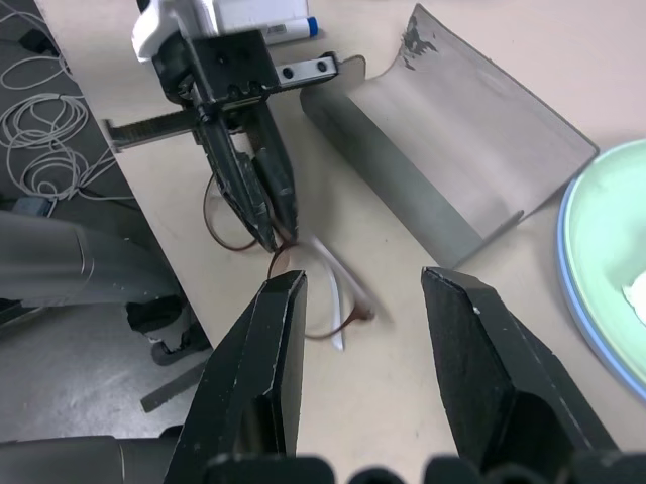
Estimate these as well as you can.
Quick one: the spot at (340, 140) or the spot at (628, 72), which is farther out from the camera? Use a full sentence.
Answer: Between the spot at (340, 140) and the spot at (628, 72), the one that lies farther from the camera is the spot at (628, 72).
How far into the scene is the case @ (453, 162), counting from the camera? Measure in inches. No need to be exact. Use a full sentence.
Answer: The photo places the case @ (453, 162) at a depth of 10 inches.
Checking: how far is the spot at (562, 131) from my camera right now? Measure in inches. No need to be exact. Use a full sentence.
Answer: The spot at (562, 131) has a depth from the camera of 9 inches.
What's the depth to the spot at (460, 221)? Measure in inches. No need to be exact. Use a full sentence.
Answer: The spot at (460, 221) lies at roughly 9 inches from the camera.
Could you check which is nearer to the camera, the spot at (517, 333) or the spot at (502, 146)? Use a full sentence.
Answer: In the depth comparison of the spot at (517, 333) and the spot at (502, 146), the closer one is the spot at (517, 333).
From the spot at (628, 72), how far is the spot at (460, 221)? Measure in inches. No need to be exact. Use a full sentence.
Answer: The spot at (628, 72) and the spot at (460, 221) sit about 9 inches from each other.
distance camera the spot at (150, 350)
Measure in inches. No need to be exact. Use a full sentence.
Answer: The distance between the lens and the spot at (150, 350) is 32 inches.
